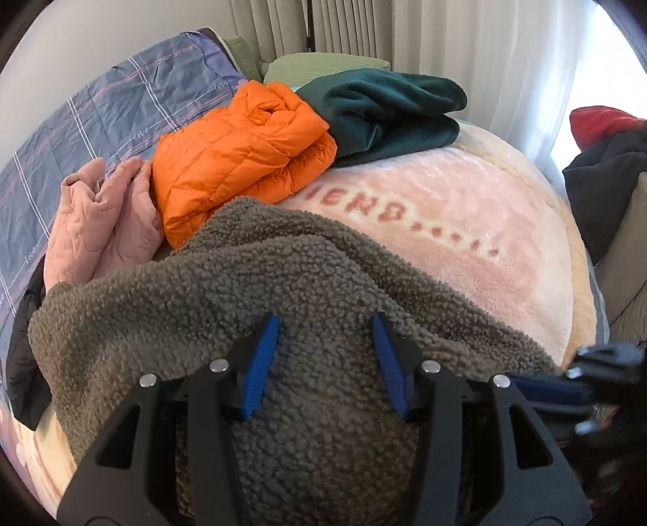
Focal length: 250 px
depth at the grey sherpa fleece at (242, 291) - 12.4 centimetres
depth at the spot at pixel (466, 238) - 21.4 centimetres
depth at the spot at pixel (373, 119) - 27.5 centimetres
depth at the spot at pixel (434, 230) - 22.5 centimetres
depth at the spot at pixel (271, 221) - 16.6 centimetres
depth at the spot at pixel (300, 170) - 26.2 centimetres
